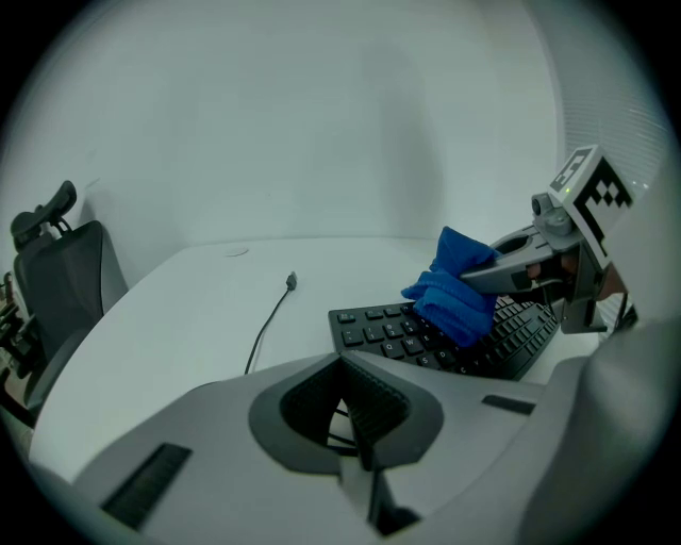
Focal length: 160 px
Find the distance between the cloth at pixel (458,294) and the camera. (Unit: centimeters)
It's about 12.3 cm away.
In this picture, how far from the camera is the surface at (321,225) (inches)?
About 17.1 in.
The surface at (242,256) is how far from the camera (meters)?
Close to 0.309 m.
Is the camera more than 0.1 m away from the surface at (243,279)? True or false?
True.
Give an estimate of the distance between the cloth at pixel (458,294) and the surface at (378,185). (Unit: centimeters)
About 39.5 cm.
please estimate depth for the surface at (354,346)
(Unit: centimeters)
13.3 cm or so.
